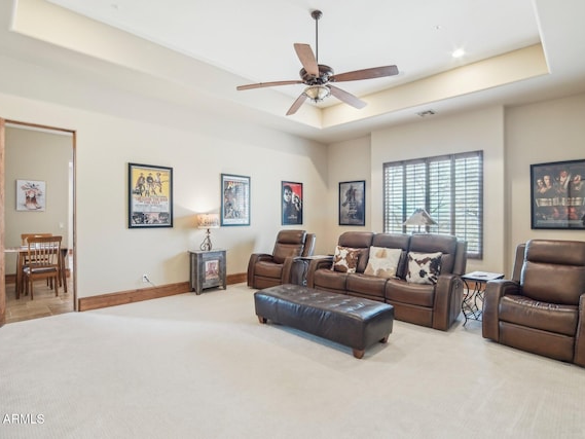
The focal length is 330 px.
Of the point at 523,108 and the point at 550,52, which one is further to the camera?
the point at 523,108

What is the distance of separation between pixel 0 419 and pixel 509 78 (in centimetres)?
624

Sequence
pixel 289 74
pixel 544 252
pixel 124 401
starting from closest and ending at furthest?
1. pixel 124 401
2. pixel 544 252
3. pixel 289 74

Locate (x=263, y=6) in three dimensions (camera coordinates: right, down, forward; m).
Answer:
(-0.31, -2.30, 3.57)

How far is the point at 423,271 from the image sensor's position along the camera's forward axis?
4056 mm

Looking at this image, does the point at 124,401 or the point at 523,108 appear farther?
the point at 523,108

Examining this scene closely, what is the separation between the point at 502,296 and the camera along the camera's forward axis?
10.7 ft

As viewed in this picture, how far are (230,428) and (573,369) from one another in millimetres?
2818

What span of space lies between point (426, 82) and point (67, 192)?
297 inches

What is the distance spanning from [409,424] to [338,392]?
54 cm

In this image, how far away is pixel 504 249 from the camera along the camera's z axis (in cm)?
530

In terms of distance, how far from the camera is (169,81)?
452cm

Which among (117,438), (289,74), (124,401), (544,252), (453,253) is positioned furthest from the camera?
(289,74)

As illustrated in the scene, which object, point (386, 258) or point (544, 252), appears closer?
point (544, 252)

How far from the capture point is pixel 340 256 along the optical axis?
4.98 metres

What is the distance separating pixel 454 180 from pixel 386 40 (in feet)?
9.34

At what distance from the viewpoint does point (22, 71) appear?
4064 millimetres

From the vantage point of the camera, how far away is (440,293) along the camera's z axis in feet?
12.1

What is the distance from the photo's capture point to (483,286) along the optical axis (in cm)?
561

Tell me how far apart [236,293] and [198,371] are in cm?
282

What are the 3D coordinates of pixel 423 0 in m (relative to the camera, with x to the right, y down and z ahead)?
(1.37, -2.29, 3.41)

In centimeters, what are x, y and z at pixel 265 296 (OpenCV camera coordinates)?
(-31, 90, 383)

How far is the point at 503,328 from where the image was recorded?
3.18 meters
